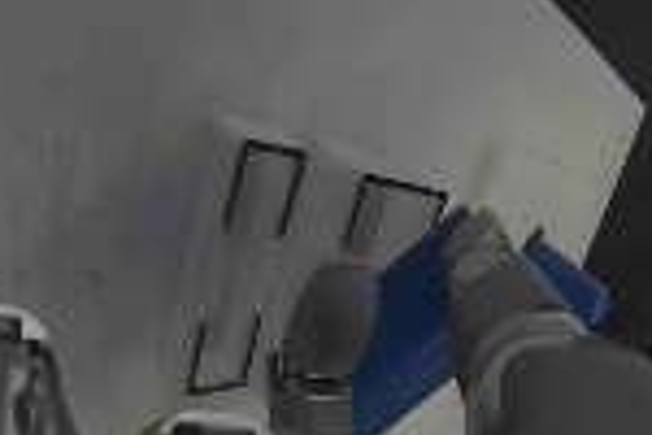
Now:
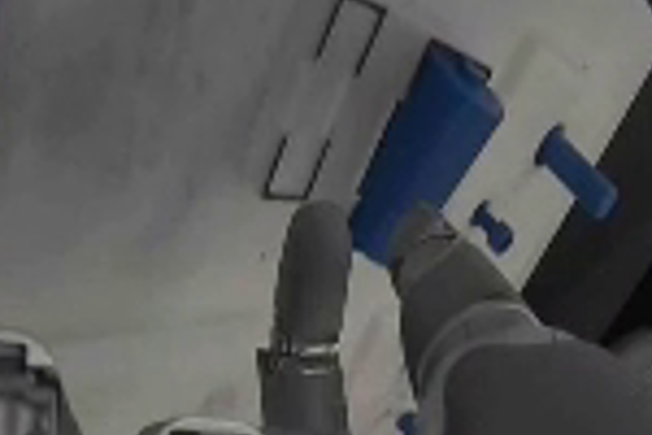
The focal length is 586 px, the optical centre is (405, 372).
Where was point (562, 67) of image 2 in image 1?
[534, 165]
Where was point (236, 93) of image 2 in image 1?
[142, 283]
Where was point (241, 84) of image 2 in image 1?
[145, 272]
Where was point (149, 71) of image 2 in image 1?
[30, 280]
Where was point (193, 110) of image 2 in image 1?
[93, 313]
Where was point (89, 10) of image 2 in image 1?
out of view
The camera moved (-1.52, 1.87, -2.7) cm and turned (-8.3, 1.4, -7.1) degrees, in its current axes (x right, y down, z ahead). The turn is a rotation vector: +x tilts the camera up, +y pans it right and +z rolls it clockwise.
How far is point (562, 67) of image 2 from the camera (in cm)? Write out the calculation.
Same point in image 1: (534, 165)
Lens distortion: too large to triangulate
Depth by eye ~ 26.1 cm
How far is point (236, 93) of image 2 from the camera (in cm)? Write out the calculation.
Same point in image 1: (142, 283)
Lens distortion: too large to triangulate
Depth by eye ~ 15.2 cm
